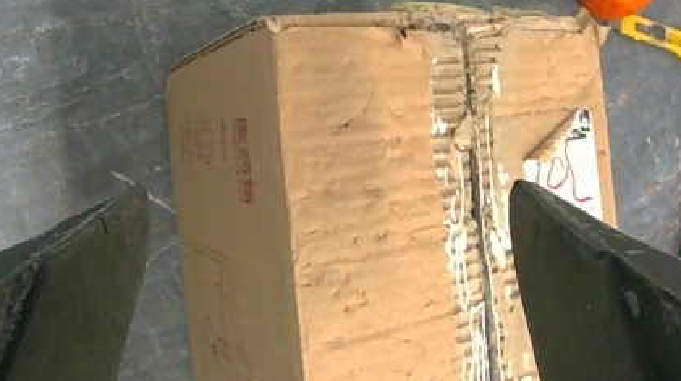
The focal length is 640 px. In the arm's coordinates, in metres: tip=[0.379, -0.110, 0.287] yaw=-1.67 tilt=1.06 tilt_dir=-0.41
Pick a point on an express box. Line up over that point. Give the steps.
Express box: at (376, 263)
Where the gripper would land: (118, 197)
Gap right in the picture ≈ 0.069 m
Gap up in the picture ≈ -0.027 m
Picture right, in the arm's axes = (cos(yaw), sin(yaw)) = (cos(-1.67), sin(-1.67)) = (-0.099, -0.995)
Picture up, in the arm's axes = (-sin(yaw), cos(yaw)) = (0.995, -0.099)
Move = gap right × picture right + gap up × picture up = 0.069 × (-0.099, -0.995) + (-0.027) × (0.995, -0.099) = (-0.034, -0.066) m
Goal = tip + move = (0.379, -0.110) + (-0.034, -0.066) = (0.345, -0.176) m
Length of the move = √((-0.034)² + (-0.066)²) = 0.074 m
Lined up before moving (within 0.02 m)? 0.074 ≥ 0.02, so no
